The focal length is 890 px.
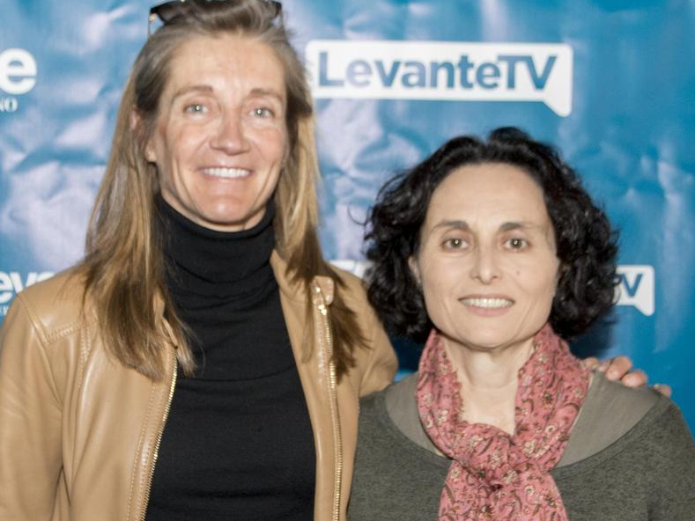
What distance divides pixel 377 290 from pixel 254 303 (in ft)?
0.69

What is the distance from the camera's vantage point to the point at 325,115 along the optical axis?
206cm

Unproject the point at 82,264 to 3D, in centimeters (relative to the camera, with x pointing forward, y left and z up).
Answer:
(140, 42, -1)

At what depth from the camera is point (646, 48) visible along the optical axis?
209 centimetres

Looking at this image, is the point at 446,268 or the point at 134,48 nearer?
the point at 446,268

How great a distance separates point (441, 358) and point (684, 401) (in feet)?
3.30

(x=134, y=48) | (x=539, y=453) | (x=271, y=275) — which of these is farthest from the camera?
(x=134, y=48)

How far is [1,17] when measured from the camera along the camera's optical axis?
6.51 ft

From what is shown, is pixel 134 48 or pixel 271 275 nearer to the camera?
pixel 271 275

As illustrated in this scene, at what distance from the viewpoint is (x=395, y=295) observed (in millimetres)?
1448

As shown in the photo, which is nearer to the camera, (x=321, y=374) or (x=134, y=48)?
(x=321, y=374)

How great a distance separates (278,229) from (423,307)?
275mm

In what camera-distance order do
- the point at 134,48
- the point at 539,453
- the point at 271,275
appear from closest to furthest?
1. the point at 539,453
2. the point at 271,275
3. the point at 134,48

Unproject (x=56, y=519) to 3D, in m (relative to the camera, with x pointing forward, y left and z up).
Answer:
(1.34, 0.46, -0.41)

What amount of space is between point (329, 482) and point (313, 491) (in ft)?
0.11

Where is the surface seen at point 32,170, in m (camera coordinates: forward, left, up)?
(2.01, 0.72, 0.20)

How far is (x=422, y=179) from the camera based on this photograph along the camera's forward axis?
4.58ft

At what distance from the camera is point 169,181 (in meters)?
1.35

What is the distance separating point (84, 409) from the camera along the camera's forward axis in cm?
128

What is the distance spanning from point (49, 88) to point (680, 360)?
1.58 m

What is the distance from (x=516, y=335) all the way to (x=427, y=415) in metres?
0.18

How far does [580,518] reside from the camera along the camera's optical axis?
121 cm

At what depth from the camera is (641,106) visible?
2.10 metres
